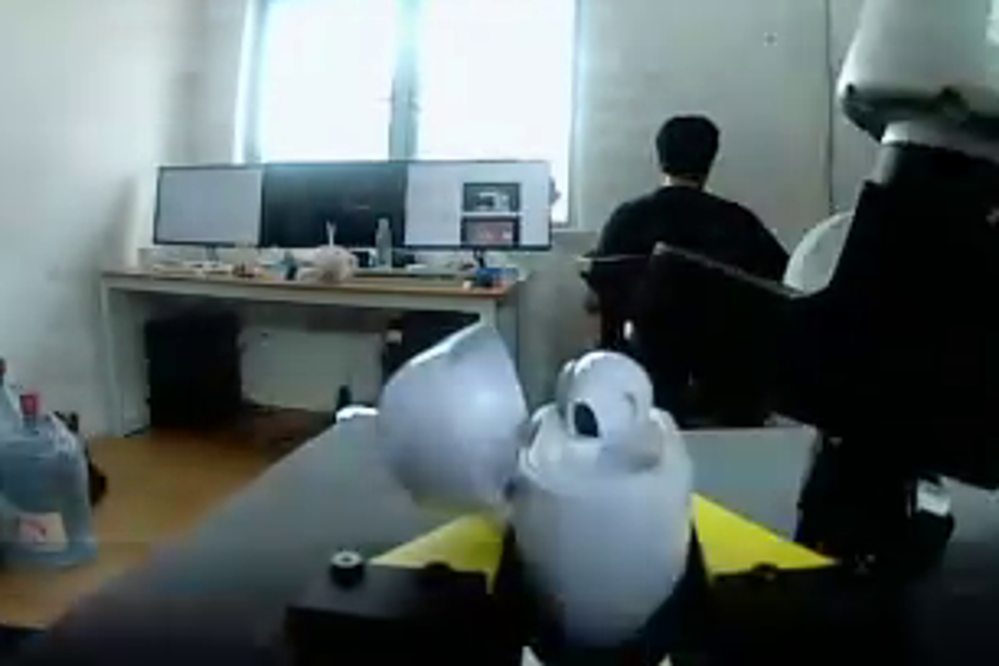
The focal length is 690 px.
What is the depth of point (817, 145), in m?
2.761
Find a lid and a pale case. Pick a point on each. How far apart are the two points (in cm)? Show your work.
Lid: pixel (455, 416), depth: about 9.9 cm
Pale case: pixel (579, 465), depth: about 9.4 cm
Gap across the image: about 2.0 cm
Depth gap = 9.9 - 9.4 = 0.5 cm
Distance = sqrt(gap across the image^2 + depth gap^2) = sqrt(2.0^2 + 0.5^2) = 2.1 cm
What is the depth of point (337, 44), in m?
2.968
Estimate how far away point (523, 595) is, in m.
0.096
